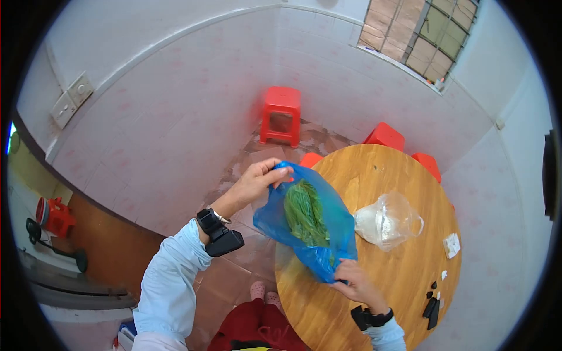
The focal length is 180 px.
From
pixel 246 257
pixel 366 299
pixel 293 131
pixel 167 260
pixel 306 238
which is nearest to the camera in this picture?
pixel 167 260

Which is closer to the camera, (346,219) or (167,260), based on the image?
(167,260)

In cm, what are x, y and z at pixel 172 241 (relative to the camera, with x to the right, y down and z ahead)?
(-19.2, 11.4, 25.5)

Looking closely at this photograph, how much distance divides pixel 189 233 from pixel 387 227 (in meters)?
0.704

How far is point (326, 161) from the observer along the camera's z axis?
0.836 metres

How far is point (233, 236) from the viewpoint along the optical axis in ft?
0.944

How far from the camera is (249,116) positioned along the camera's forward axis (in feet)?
5.097

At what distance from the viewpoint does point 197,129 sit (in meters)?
0.962

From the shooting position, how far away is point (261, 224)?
1.505ft

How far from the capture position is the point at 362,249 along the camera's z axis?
62.9 centimetres

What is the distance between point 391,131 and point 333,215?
135.4cm

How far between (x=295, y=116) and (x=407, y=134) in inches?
42.77

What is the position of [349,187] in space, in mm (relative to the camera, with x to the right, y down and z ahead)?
(295, 52, 765)

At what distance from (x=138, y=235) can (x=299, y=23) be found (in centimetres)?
182.2

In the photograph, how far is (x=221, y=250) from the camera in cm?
28.8

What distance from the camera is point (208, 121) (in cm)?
102.6

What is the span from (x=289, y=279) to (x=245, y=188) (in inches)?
16.95

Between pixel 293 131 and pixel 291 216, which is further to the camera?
pixel 293 131

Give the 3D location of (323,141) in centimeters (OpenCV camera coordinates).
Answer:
(40.6, -35.6, 179.0)

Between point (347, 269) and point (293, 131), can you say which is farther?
point (293, 131)

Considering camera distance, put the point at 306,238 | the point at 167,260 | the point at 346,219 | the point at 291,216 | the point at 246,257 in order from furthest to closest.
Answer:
the point at 246,257, the point at 291,216, the point at 306,238, the point at 346,219, the point at 167,260

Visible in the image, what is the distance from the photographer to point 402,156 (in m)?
0.925

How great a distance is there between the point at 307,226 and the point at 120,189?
0.808m
